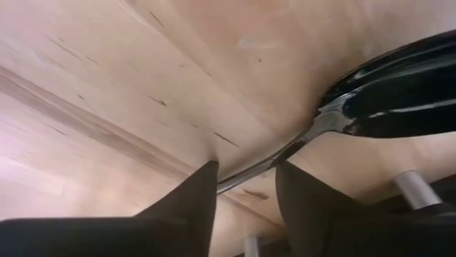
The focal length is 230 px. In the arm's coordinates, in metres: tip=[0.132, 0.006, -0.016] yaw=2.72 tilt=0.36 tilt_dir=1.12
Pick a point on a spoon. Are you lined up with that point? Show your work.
Spoon: at (388, 93)
Going straight down, the gripper lands at: (247, 159)
Offset right in the image: about 0.043 m
Offset up in the image: about 0.046 m
Image right, in the arm's axes = (cos(yaw), sin(yaw)) = (cos(2.72), sin(2.72)) = (-0.912, 0.409)
Image up, in the arm's axes = (-sin(yaw), cos(yaw)) = (-0.409, -0.912)
Move = offset right * image right + offset up * image up = 0.043 * (-0.912, 0.409) + 0.046 * (-0.409, -0.912) = (-0.058, -0.024) m
Goal = tip + move = (0.132, 0.006) + (-0.058, -0.024) = (0.074, -0.018) m
Distance to move = sqrt((-0.058)^2 + (-0.024)^2) = 0.063 m
Lined up (within 0.02 m)? 0.063 >= 0.02, so no
